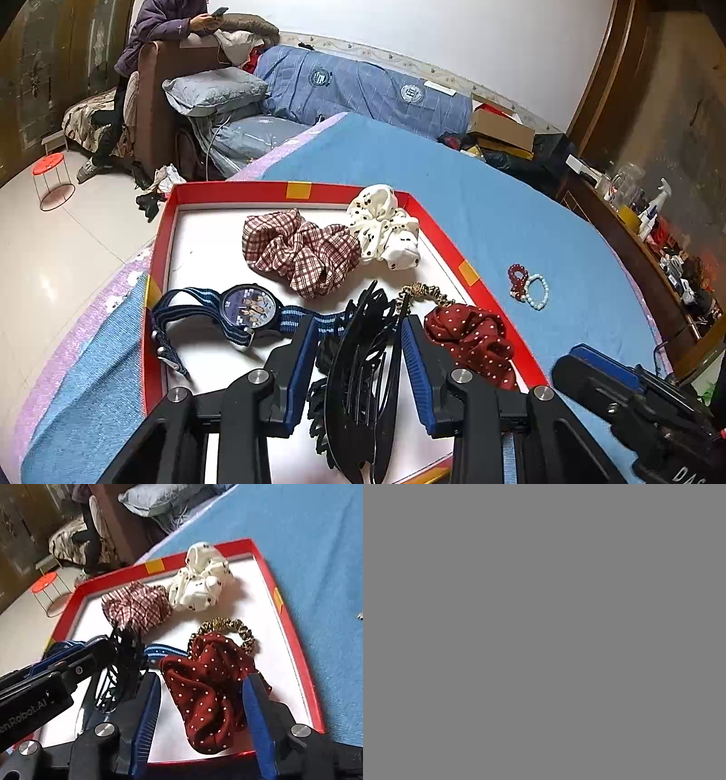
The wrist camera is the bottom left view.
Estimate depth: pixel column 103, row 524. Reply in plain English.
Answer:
5.9 feet.
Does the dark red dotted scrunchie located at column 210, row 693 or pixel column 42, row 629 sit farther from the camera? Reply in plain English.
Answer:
It's pixel column 42, row 629.
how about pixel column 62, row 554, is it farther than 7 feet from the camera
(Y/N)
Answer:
Y.
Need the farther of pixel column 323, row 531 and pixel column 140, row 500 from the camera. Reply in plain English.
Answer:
The farther one is pixel column 140, row 500.
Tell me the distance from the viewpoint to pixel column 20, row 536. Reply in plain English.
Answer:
9.4 feet or so.
